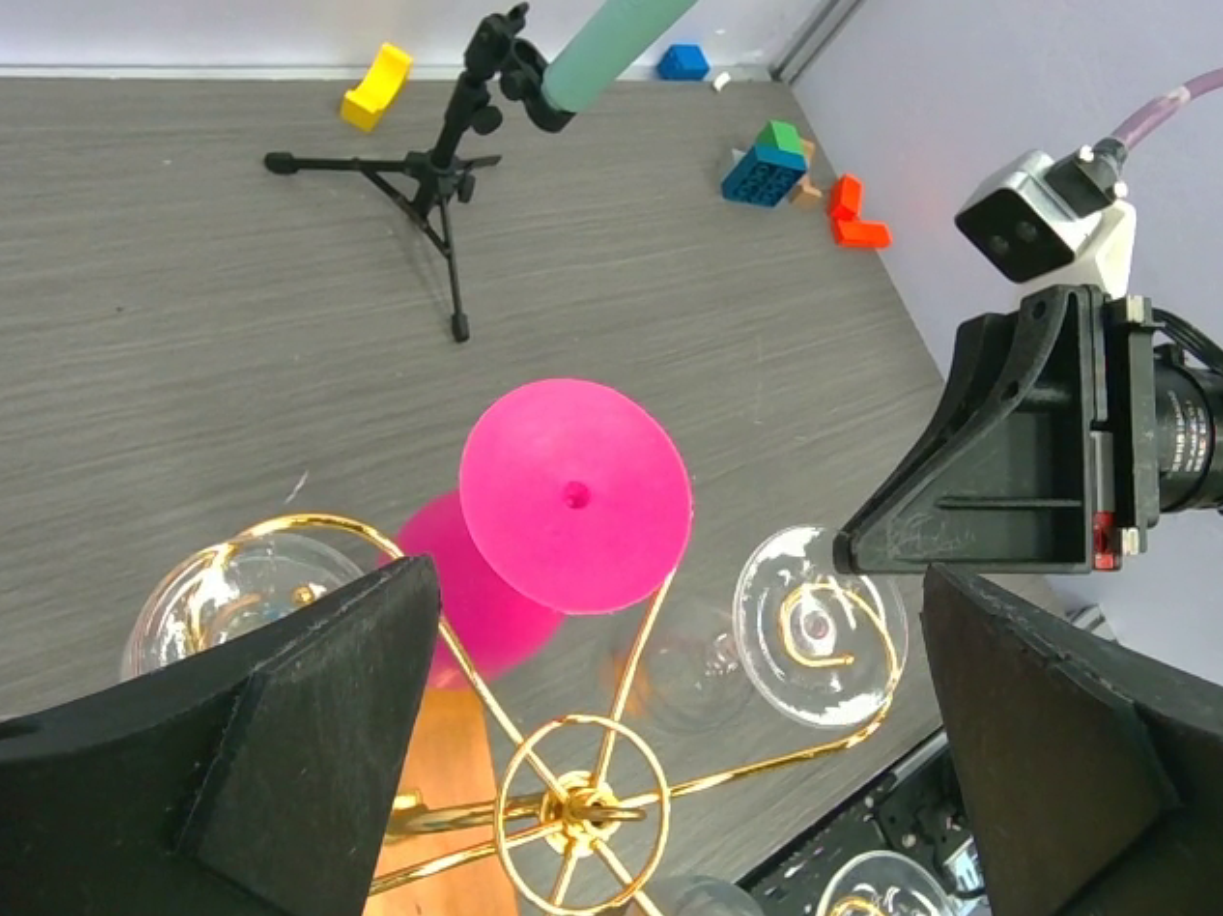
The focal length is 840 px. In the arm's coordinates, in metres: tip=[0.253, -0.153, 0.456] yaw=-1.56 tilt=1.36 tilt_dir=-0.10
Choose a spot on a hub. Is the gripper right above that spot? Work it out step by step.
Hub: at (578, 801)
Spot straight below the gripper: (329, 788)
Error right in the picture ≈ 0.033 m
Error up in the picture ≈ -0.028 m
Picture right, in the arm's axes = (cos(yaw), sin(yaw)) = (cos(-1.56), sin(-1.56)) = (0.011, -1.000)
Picture up, in the arm's axes = (-sin(yaw), cos(yaw)) = (1.000, 0.011)
Move = error right * picture right + error up * picture up = 0.033 * (0.011, -1.000) + (-0.028) * (1.000, 0.011) = (-0.028, -0.033) m
Goal = tip + move = (0.253, -0.153) + (-0.028, -0.033) = (0.225, -0.186) m
Distance to move = sqrt((-0.028)^2 + (-0.033)^2) = 0.043 m
Lined up (within 0.02 m)? 0.043 >= 0.02, so no
